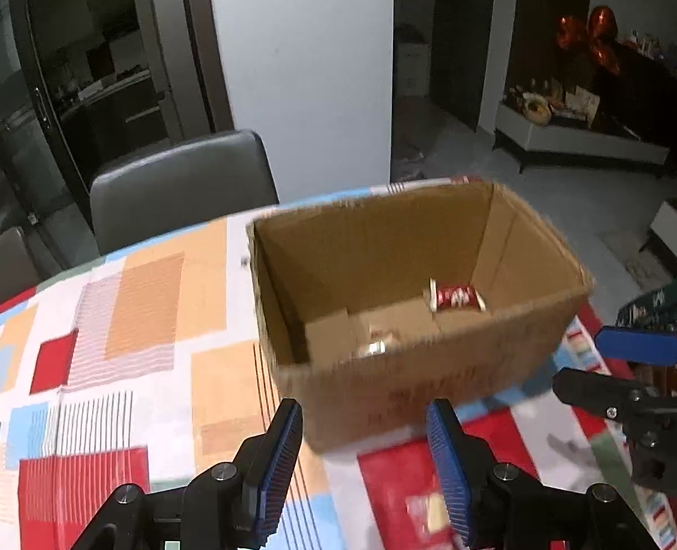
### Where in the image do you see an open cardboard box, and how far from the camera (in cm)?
424,298, 38.7 centimeters

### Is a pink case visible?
no

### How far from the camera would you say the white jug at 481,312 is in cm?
no white jug visible

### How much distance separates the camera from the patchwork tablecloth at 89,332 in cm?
around 40.5 centimeters

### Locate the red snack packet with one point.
454,296

